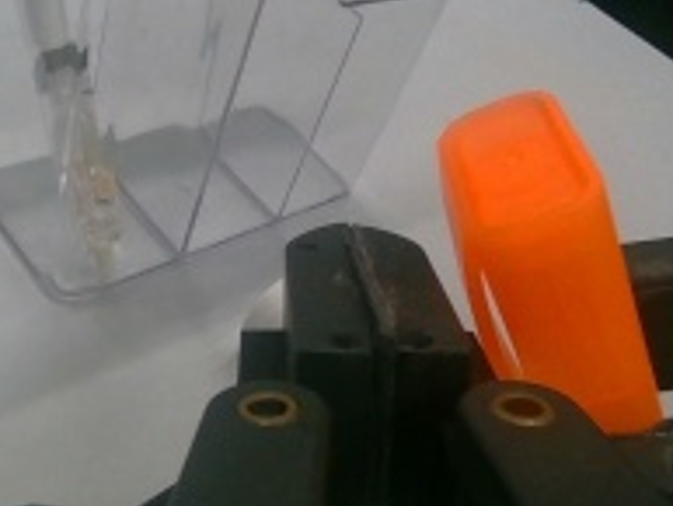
From where the camera stands, is pixel x=653, y=410 or pixel x=434, y=1 closer?
pixel x=653, y=410
what's the real distance pixel x=47, y=437 to pixel x=653, y=410
(in m)
approximately 0.145 meters
So how far is pixel x=287, y=458 from pixel x=434, y=1? (in m)
approximately 0.194 meters
